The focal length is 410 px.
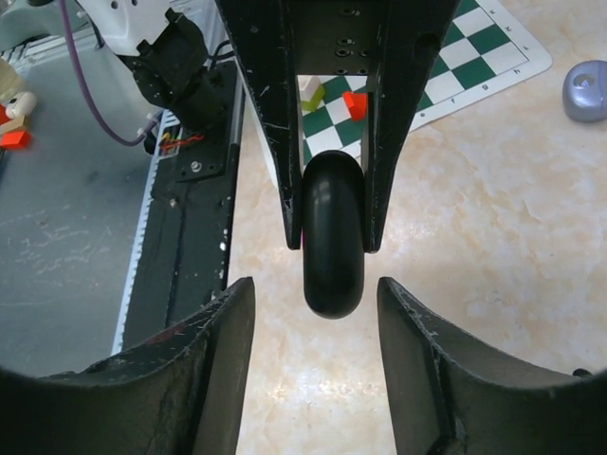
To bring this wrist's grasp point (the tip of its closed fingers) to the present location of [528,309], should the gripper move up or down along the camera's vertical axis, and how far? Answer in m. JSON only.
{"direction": "down", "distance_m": 0.047}

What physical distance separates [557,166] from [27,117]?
0.809 m

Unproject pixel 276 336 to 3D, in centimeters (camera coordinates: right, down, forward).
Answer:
(-2.6, 10.6, 40.0)

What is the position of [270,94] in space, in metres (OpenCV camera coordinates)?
(-0.010, -0.042, 0.131)

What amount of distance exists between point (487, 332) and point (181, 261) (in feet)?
1.085

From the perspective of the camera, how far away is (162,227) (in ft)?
1.667

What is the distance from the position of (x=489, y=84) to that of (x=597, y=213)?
181 millimetres

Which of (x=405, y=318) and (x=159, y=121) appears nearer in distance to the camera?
(x=405, y=318)

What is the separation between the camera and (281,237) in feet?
1.470

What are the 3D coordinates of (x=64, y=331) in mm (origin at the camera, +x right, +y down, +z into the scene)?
(-279, 121, 491)

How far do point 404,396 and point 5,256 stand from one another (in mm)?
658

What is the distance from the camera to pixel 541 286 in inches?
13.08

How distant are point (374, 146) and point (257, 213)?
345 millimetres

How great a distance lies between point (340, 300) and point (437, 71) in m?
0.406

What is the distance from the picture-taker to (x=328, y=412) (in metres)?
0.351

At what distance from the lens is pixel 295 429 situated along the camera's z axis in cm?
35.5

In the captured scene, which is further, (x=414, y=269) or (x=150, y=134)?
(x=150, y=134)

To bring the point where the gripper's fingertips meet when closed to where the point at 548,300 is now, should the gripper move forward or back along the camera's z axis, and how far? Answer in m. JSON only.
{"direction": "forward", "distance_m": 0.177}

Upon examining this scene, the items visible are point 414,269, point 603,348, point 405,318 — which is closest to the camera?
point 405,318

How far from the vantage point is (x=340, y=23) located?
0.145 metres

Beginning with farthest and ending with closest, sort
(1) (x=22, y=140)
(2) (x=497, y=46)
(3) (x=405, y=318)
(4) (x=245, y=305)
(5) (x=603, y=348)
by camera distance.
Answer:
1. (1) (x=22, y=140)
2. (2) (x=497, y=46)
3. (5) (x=603, y=348)
4. (4) (x=245, y=305)
5. (3) (x=405, y=318)

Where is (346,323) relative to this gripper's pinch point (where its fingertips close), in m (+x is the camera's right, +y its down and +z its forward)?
(0.036, 0.068, 0.231)

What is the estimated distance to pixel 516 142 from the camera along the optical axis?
0.397 metres

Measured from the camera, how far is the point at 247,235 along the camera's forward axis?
18.34 inches

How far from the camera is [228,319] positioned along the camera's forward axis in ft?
0.339

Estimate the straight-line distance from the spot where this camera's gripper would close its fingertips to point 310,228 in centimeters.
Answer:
2.1

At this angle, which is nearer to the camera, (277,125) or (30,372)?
(277,125)
